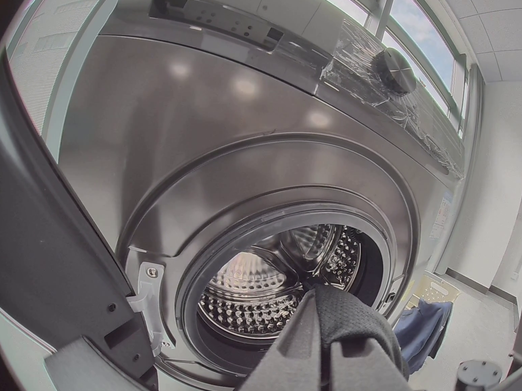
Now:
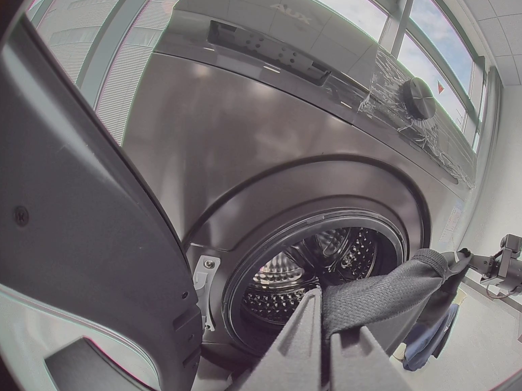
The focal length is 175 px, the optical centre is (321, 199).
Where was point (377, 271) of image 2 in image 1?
[363, 274]
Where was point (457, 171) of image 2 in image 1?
[445, 158]
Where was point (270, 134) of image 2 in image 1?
[211, 108]
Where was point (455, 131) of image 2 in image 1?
[441, 115]
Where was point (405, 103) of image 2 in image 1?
[380, 74]
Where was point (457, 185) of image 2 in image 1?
[445, 175]
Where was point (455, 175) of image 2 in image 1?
[443, 162]
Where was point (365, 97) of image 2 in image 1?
[328, 62]
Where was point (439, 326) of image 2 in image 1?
[434, 326]
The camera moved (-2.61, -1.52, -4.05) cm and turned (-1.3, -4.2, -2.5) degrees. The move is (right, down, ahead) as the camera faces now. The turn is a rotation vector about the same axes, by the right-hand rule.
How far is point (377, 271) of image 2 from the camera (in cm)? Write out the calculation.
Same point in image 1: (363, 274)
Lens distortion: too large to triangulate
Estimated depth ≈ 37.7 cm
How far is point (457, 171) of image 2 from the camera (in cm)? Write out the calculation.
Same point in image 1: (445, 158)
Lens distortion: too large to triangulate
Estimated depth ≈ 29.9 cm
